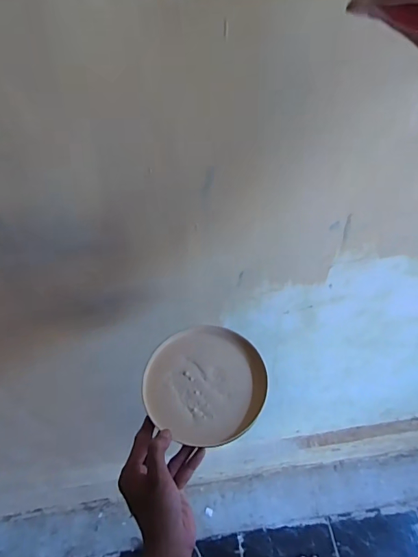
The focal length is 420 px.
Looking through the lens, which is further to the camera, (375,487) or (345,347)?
(375,487)

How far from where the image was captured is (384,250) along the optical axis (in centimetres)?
65.1

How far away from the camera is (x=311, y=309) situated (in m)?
0.747

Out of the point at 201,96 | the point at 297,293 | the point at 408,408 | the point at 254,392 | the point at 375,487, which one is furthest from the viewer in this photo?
the point at 375,487

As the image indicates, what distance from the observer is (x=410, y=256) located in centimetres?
66.8

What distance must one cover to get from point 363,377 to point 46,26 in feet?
3.193

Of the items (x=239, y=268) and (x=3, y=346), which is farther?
(x=3, y=346)

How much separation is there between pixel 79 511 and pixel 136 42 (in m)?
1.417

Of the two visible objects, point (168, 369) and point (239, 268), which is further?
point (239, 268)

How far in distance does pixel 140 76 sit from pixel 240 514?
1363 millimetres

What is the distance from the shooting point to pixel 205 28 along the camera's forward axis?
0.370m

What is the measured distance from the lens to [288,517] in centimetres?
133.5

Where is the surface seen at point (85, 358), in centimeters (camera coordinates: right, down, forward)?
(-22.6, 14.6, 76.7)

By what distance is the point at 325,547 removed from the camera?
1284 mm

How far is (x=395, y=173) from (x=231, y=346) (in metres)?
0.305

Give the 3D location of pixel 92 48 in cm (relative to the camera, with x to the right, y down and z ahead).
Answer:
(-10.2, -20.3, 36.9)

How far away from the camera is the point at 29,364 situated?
2.607ft

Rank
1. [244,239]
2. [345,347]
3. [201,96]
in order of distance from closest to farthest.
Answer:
[201,96] → [244,239] → [345,347]

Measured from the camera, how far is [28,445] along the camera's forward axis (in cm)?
109.4

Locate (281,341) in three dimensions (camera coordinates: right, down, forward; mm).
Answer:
(145, 126, 834)

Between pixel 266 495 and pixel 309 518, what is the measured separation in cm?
14.6

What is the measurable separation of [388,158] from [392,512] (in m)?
1.294

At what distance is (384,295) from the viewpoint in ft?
2.411
